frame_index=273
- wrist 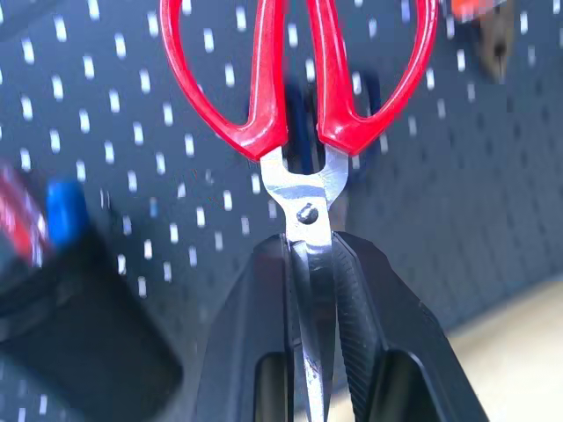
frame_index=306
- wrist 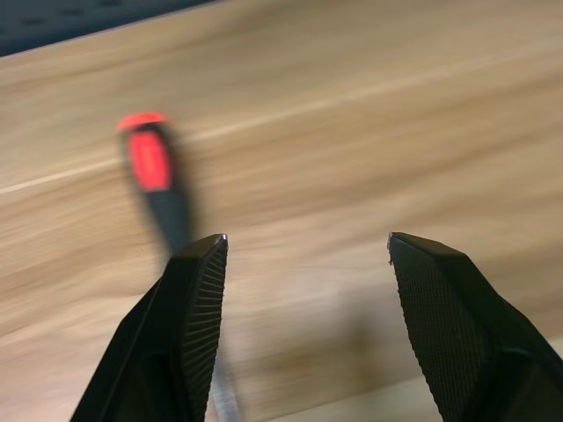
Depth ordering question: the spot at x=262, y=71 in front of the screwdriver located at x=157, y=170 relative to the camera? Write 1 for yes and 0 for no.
0
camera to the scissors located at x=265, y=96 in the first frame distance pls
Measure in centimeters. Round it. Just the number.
9
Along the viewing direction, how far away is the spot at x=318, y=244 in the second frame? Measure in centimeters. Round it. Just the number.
16
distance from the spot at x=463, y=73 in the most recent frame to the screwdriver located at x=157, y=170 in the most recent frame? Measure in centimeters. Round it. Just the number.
17
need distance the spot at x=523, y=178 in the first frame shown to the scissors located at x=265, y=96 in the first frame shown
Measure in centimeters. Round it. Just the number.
25
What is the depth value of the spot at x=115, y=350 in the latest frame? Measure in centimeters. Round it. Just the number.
6
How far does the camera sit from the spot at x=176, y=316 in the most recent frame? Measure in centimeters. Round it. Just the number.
7
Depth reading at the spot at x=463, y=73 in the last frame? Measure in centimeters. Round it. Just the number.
18
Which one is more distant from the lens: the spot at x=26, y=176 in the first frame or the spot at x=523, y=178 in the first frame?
spot at x=523, y=178 in the first frame
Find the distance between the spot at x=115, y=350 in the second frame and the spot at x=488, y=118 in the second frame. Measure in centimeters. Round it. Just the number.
19
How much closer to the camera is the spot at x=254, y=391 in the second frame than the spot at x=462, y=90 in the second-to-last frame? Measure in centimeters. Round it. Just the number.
8
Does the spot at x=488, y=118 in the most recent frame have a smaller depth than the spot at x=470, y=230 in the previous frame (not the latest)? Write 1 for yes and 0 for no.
1
